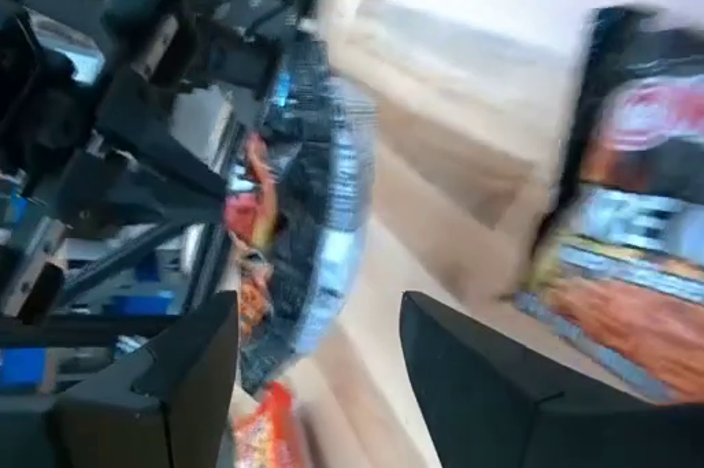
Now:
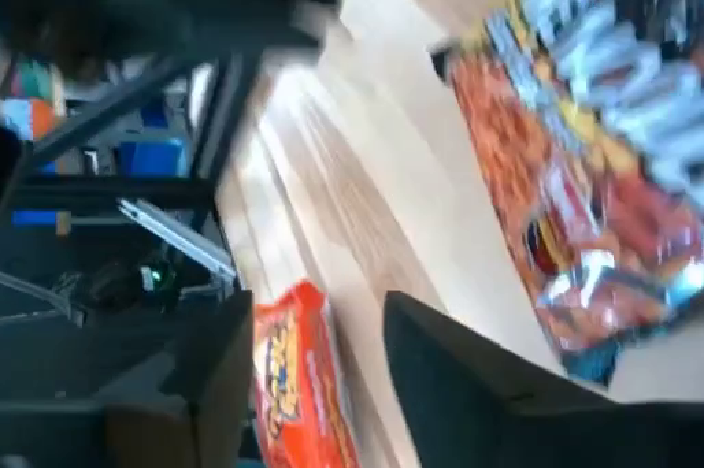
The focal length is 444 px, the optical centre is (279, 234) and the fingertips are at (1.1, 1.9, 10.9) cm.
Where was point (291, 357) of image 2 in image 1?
[268, 453]
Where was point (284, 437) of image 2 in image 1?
out of view
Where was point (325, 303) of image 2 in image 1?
[296, 403]
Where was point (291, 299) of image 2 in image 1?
[266, 403]
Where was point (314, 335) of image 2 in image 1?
[286, 428]
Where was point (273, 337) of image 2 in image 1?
[252, 442]
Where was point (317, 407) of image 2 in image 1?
out of view
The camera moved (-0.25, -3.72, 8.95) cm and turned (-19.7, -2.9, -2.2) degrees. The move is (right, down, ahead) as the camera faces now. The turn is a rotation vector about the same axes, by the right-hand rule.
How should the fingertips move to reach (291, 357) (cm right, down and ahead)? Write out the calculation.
In image 1: (268, 453)
Lens distortion: small
With the camera's turn undone = (268, 453) rotated by (19.7, 2.9, 2.2) degrees = (286, 285)
Parallax in y = 285 - 357 = -72 px
Pixels from centre = 285 - 234 = 51 px
Depth = (focal length * move down - pixels from centre * move ahead) / parallax = (444 * (-3.72) - 51 * 8.95) / (-72) = (-1651.68 - 456.45) / (-72) = -2108.13 / (-72) = 29.3 cm
Right of the camera = (x - centre x) * depth / focal length = (291 - 279) * 29.3 / 444 = 0.8 cm
Down from the camera = (y - centre y) * depth / focal length = (357 - 234) * 29.3 / 444 = 8.1 cm
Offset = (right, down, depth) - fingertips = (0.8, 8.1, 29.3) - (1.1, 1.9, 10.9) = (-0.3, 6.2, 18.4) cm
Is that point where the fingertips would close? no
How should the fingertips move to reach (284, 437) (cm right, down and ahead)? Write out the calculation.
In image 1: out of view, so can't triangulate
Depth: about 28.7 cm
Right of the camera = (x - centre x) * depth / focal length = (284 - 279) * 28.7 / 444 = 0.3 cm
Down from the camera = (y - centre y) * depth / focal length = (437 - 234) * 28.7 / 444 = 13.1 cm
Offset = (right, down, depth) - fingertips = (0.3, 13.1, 28.7) - (1.1, 1.9, 10.9) = (-0.8, 11.2, 17.8) cm
Is that point where the fingertips would close? no
